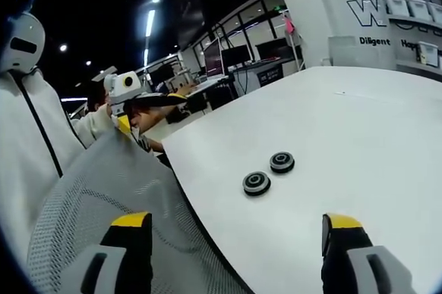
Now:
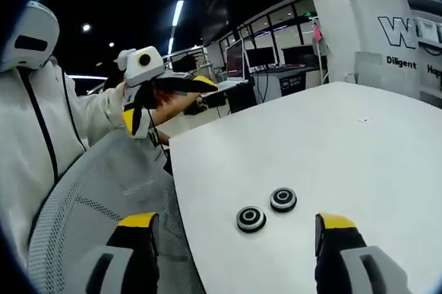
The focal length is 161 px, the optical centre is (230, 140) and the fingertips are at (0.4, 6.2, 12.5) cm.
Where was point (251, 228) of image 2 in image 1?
[257, 190]
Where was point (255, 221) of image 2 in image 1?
[260, 184]
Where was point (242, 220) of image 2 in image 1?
[248, 184]
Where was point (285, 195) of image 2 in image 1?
[283, 157]
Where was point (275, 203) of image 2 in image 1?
[274, 165]
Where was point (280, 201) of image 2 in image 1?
[279, 163]
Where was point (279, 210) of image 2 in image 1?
[279, 171]
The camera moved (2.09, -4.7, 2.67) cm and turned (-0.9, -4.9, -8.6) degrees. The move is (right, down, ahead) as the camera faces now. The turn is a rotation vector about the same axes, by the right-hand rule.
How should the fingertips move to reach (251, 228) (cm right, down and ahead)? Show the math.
In image 1: (257, 190)
Lens distortion: too large to triangulate
Depth by eye ≈ 20.1 cm
Right of the camera ≈ 2.9 cm
Down from the camera ≈ 12.4 cm
Offset = (right, down, depth) - fingertips = (2.9, 12.4, 20.1) - (0.4, 6.2, 12.5) = (2.5, 6.2, 7.6) cm
Would the fingertips close on that exact spot? no
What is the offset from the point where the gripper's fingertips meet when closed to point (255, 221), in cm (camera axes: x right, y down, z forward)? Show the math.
In image 1: (260, 184)
Lens distortion: too large to triangulate
Depth by eye ≈ 20.7 cm
Right of the camera ≈ 3.5 cm
Down from the camera ≈ 11.6 cm
Offset = (right, down, depth) - fingertips = (3.5, 11.6, 20.7) - (0.4, 6.2, 12.5) = (3.1, 5.4, 8.2) cm
Would the fingertips close on that exact spot? no
